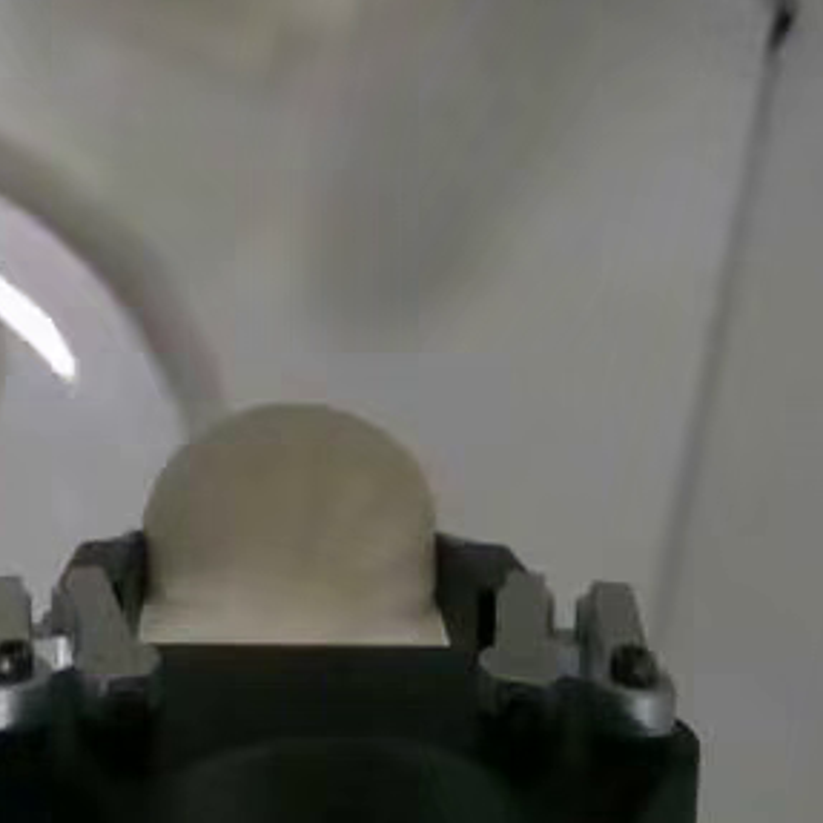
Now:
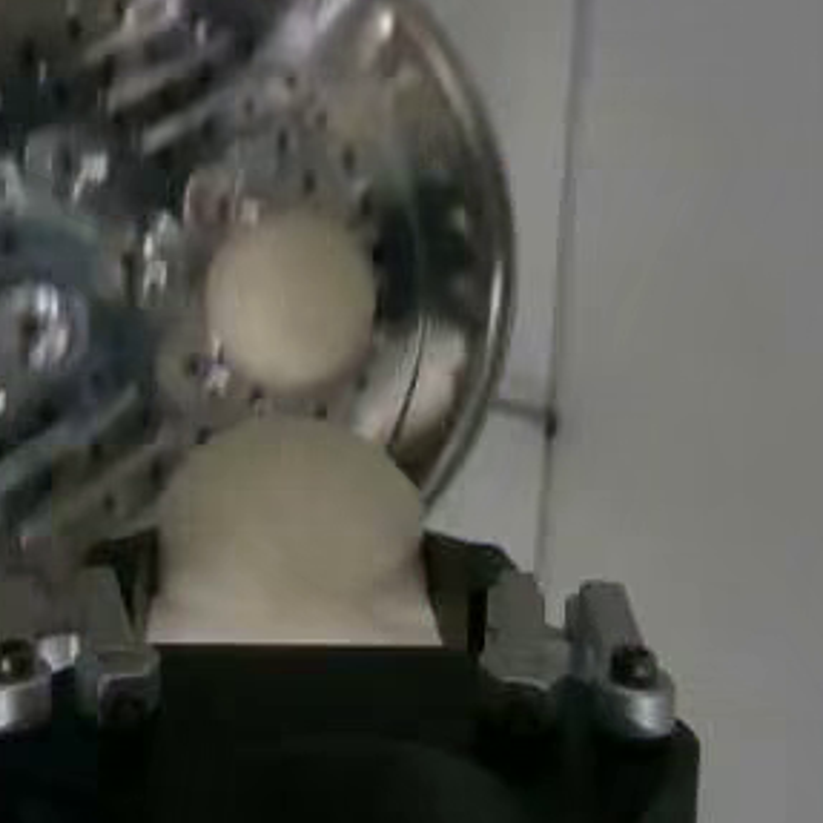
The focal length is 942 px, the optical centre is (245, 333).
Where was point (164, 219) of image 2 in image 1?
out of view
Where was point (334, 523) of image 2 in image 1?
moved
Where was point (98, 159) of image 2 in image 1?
out of view
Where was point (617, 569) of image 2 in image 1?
[759, 322]
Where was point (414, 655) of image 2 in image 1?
on the gripper
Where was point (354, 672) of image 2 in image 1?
on the gripper
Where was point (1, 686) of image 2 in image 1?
on the gripper
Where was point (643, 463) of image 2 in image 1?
out of view
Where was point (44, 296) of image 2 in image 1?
out of view
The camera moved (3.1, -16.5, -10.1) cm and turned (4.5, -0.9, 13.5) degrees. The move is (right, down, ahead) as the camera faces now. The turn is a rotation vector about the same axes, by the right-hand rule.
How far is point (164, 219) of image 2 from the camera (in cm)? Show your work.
Same point in image 1: out of view, so can't triangulate
Depth ≈ 41.6 cm
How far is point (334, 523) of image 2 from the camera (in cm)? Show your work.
Same point in image 1: it moved, so can't triangulate
Depth ≈ 21.3 cm
